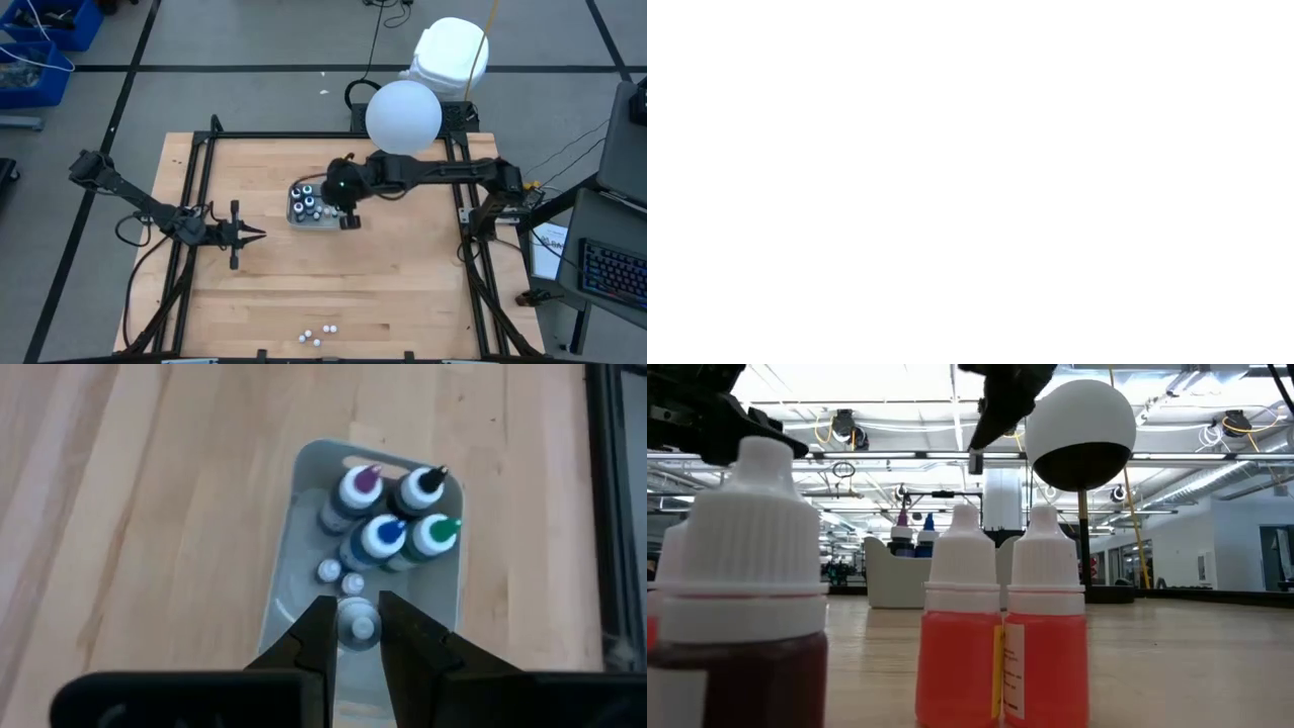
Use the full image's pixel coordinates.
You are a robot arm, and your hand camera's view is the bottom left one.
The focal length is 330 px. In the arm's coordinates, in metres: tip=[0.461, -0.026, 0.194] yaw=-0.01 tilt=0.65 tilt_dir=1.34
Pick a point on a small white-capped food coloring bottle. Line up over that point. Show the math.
Small white-capped food coloring bottle: pixel (356, 618)
Where the gripper would land: (356, 603)
Offset right in the picture ≈ -0.004 m
Offset up in the picture ≈ -0.006 m
Picture right, in the arm's axes = (cos(yaw), sin(yaw)) = (cos(-0.01), sin(-0.01)) = (1.000, -0.010)
Picture up, in the arm's axes = (-sin(yaw), cos(yaw)) = (0.010, 1.000)
Move = offset right × picture right + offset up × picture up = -0.004 × (1.000, -0.010) + (-0.006) × (0.010, 1.000) = (-0.004, -0.006) m
New position = tip + move = (0.461, -0.026) + (-0.004, -0.006) = (0.457, -0.032) m
Length of the move = √((-0.004)² + (-0.006)²) = 0.007 m
Lined up before the move (within 0.02 m)? 0.007 < 0.02, so yes
